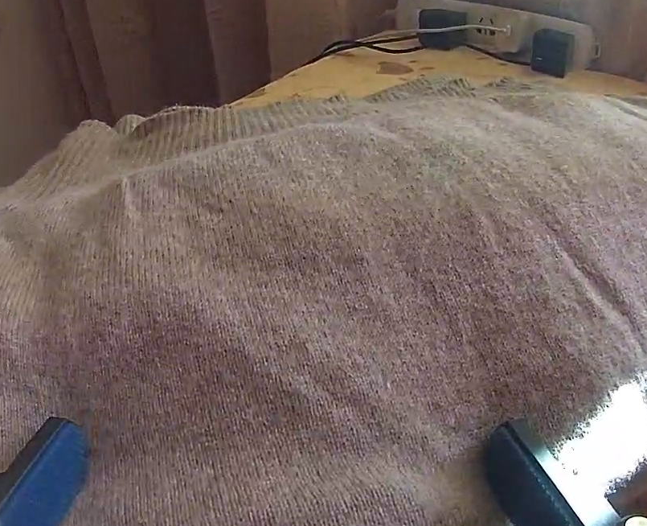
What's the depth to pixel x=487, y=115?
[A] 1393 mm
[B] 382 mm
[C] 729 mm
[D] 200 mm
[D] 200 mm
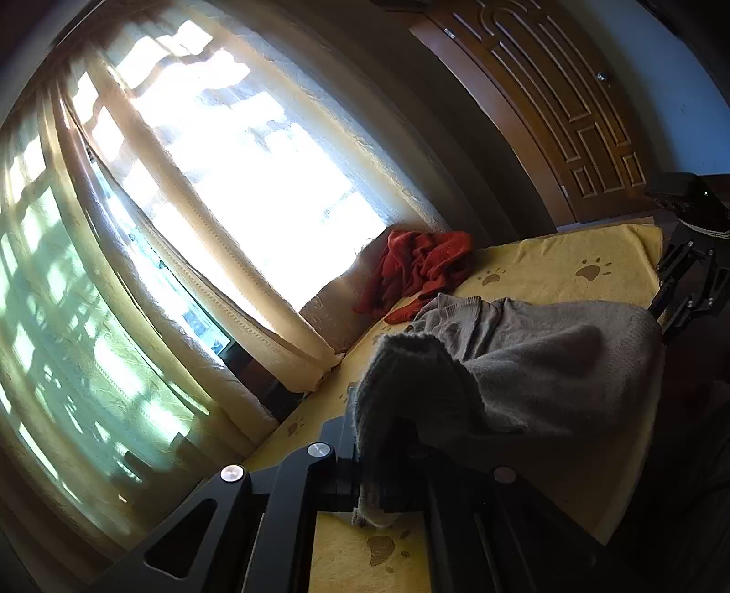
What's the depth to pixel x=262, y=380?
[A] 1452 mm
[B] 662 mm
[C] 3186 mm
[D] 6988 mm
[B] 662 mm
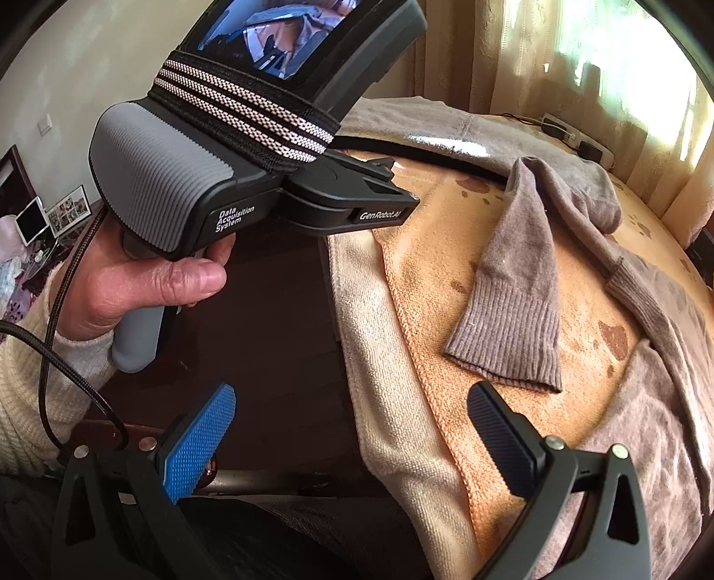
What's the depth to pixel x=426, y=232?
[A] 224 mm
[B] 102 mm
[A] 224 mm
